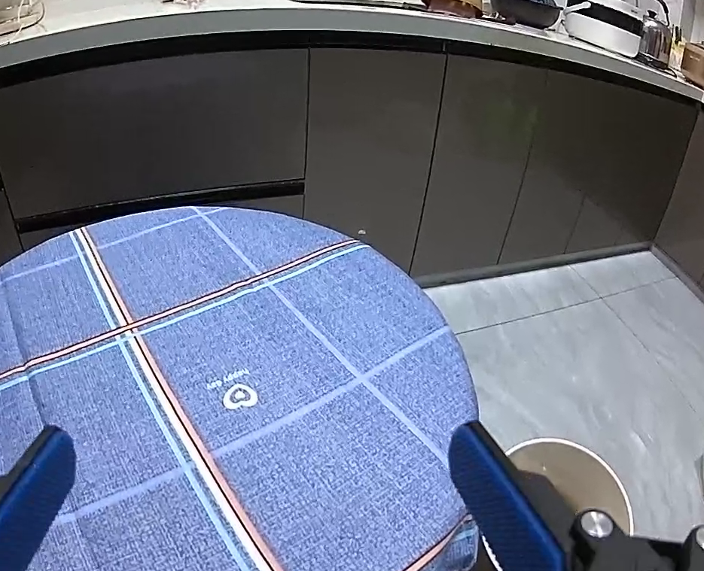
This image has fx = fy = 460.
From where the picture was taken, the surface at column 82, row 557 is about 9 in away.
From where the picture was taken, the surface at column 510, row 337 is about 51 in away.
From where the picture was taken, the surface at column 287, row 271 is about 20 in away.
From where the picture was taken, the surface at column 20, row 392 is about 13 in away.
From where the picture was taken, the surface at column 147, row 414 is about 13 in away.
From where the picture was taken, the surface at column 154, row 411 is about 13 in away.
